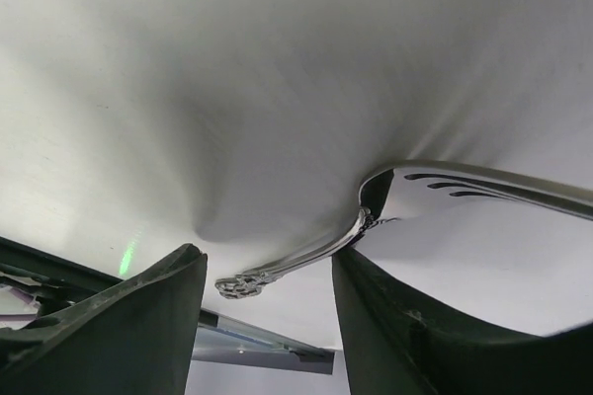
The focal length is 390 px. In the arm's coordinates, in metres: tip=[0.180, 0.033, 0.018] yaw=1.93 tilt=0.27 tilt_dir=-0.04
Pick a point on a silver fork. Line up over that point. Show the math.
Silver fork: pixel (301, 258)
Spot straight below the gripper: (268, 243)
Offset right in the image ≈ 0.014 m
Offset up in the image ≈ -0.009 m
Image right, in the arm's axes = (cos(yaw), sin(yaw)) = (cos(1.93), sin(1.93)) = (-0.352, 0.936)
Image up, in the arm's axes = (-sin(yaw), cos(yaw)) = (-0.936, -0.352)
Move = offset right × image right + offset up × image up = 0.014 × (-0.352, 0.936) + (-0.009) × (-0.936, -0.352) = (0.003, 0.016) m
New position = tip + move = (0.180, 0.033) + (0.003, 0.016) = (0.183, 0.049) m
Distance to move = √(0.003² + 0.016²) = 0.016 m
Already lined up (within 0.02 m)? 0.016 < 0.02, so yes
